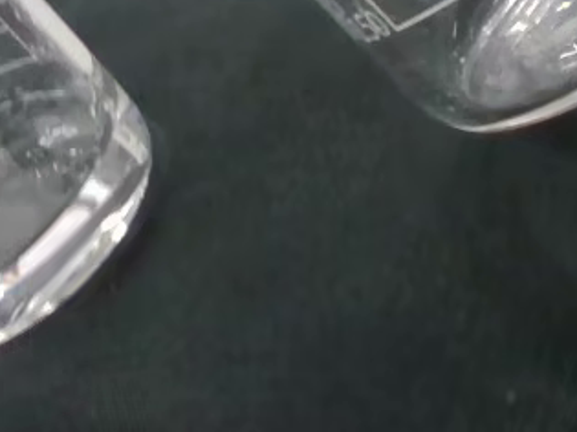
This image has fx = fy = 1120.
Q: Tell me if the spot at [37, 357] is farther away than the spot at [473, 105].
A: Yes.
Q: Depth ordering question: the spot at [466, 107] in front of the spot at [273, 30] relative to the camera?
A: Yes.
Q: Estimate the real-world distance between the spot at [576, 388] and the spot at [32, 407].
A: 8.8cm.
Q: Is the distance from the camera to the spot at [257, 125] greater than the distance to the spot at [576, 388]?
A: Yes.
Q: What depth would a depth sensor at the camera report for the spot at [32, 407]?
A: 17.6cm.
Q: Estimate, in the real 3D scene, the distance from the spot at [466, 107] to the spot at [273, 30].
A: 7.0cm.
